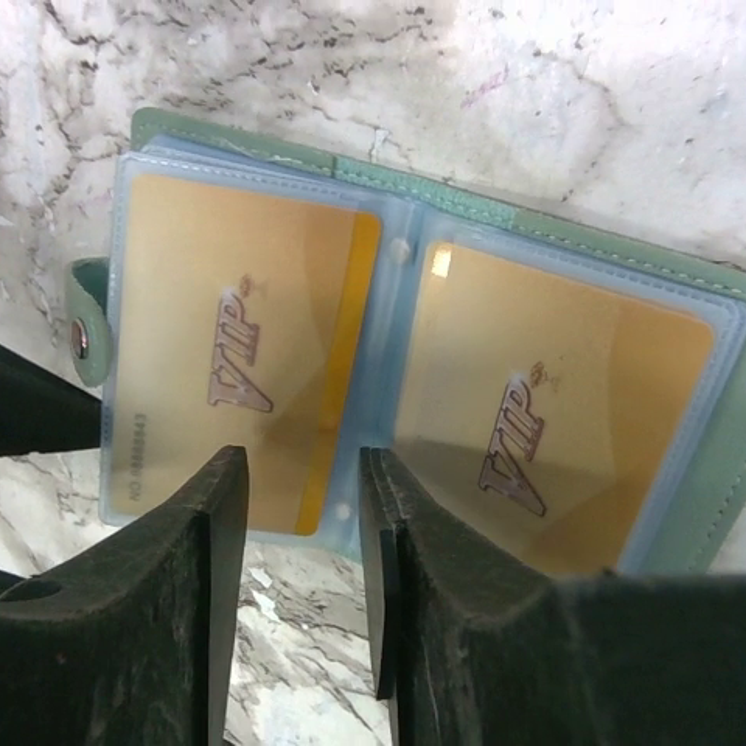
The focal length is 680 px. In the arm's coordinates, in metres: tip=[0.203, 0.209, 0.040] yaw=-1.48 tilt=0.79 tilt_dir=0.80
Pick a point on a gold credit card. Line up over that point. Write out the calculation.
Gold credit card: at (552, 369)
Spot straight below the gripper: (342, 438)
Gap right in the picture ≈ 0.047 m
Gap up in the picture ≈ 0.024 m
Picture right, in the arm's axes = (cos(yaw), sin(yaw)) = (cos(-1.48), sin(-1.48)) = (0.091, -0.996)
Picture up, in the arm's axes = (-sin(yaw), cos(yaw)) = (0.996, 0.091)
Move = gap right × picture right + gap up × picture up = 0.047 × (0.091, -0.996) + 0.024 × (0.996, 0.091) = (0.028, -0.045) m
Target = tip + move = (0.203, 0.209) + (0.028, -0.045) = (0.231, 0.164) m
Length of the move = √(0.028² + (-0.045)²) = 0.053 m
Already lined up (within 0.02 m)? 0.053 ≥ 0.02, so no
